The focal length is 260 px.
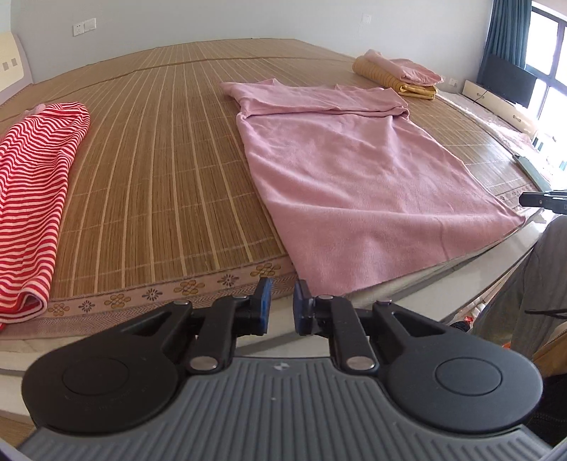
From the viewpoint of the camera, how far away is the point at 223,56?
0.859 metres

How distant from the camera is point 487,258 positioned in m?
0.256

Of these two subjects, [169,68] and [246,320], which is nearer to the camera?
[246,320]

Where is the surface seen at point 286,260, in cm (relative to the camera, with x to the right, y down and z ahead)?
(0.3, 3.2, 22.4)

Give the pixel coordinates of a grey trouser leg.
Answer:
[531, 284]

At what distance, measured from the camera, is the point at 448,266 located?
0.776ft

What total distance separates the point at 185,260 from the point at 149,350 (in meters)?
0.160

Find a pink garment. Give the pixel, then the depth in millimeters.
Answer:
[354, 170], 313 millimeters

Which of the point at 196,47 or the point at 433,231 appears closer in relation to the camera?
the point at 433,231

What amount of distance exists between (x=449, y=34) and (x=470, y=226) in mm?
2996

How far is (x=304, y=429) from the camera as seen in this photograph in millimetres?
40

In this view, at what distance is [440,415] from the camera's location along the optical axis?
3.8 centimetres

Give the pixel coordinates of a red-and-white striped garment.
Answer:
[32,199]

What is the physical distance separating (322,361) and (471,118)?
87.7cm

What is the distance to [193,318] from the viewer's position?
0.089 m

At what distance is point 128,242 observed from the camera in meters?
0.220

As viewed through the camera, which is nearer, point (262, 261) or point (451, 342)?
point (451, 342)

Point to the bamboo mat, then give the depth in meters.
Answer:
[159, 160], 0.310 meters

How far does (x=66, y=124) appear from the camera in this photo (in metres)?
0.336

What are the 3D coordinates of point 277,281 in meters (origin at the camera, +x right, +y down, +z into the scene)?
(-0.004, 0.047, 0.209)

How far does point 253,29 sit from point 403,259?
1.885 metres
